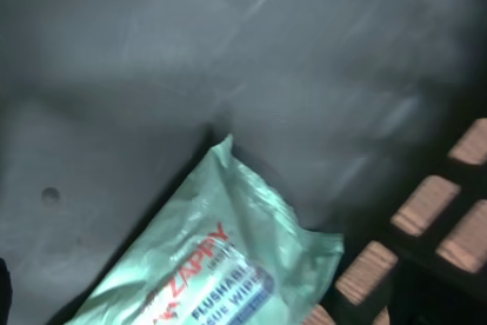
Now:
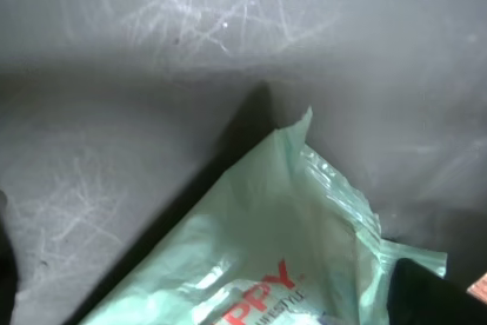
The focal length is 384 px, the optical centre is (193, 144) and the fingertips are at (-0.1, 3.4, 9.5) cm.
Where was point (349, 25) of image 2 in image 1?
[257, 89]
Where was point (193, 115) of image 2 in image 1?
[168, 146]
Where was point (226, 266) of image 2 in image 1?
[188, 229]
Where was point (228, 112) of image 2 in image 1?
[190, 145]
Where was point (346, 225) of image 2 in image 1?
[265, 208]
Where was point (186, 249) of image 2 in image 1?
[165, 222]
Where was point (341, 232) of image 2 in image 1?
[261, 211]
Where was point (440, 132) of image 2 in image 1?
[330, 153]
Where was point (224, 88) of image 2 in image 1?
[186, 129]
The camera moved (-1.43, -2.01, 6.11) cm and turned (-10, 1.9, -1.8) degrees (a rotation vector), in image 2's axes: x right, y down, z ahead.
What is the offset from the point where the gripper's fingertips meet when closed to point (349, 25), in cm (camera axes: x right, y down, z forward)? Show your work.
Same point in image 1: (257, 89)
Lens distortion: small
With the camera's turn undone = (257, 89) rotated by (10, -1.9, 1.8) degrees = (249, 21)
Disparity in x = 249 - 349 = -100 px
Pixels from centre = 249 - 193 = 56 px
Depth = (focal length * move right - pixels from centre * move ahead) / disparity = (384 * (-1.43) - 56 * 6.11) / (-100) = (-549.12 - 342.16) / (-100) = -891.28 / (-100) = 8.9 cm
Right of the camera = (x - centre x) * depth / focal length = (349 - 193) * 8.9 / 384 = 3.6 cm
Down from the camera = (y - centre y) * depth / focal length = (25 - 144) * 8.9 / 384 = -2.8 cm
From the fingertips = (right, down, depth) - fingertips = (3.6, -2.8, 8.9) - (-0.1, 3.4, 9.5) = (3.7, -6.2, -0.6) cm
Between the fingers? no
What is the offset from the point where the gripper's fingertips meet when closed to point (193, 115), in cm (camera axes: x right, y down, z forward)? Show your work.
Same point in image 1: (168, 146)
Lens distortion: small
With the camera's turn undone = (168, 146) rotated by (10, -1.9, 1.8) degrees = (156, 77)
Disparity in y = 77 - 115 = -38 px
Pixels from centre = 77 - 144 = -67 px
Depth = (focal length * move down - pixels from centre * move ahead) / disparity = (384 * (-2.01) - (-67) * 6.11) / (-38) = (-771.84 - (-409.37)) / (-38) = -362.47 / (-38) = 9.5 cm
Right of the camera = (x - centre x) * depth / focal length = (193 - 193) * 9.5 / 384 = 0.0 cm
Down from the camera = (y - centre y) * depth / focal length = (115 - 144) * 9.5 / 384 = -0.7 cm
From the fingertips = (right, down, depth) - fingertips = (0.0, -0.7, 9.5) - (-0.1, 3.4, 9.5) = (0.1, -4.1, 0.0) cm
Between the fingers? no
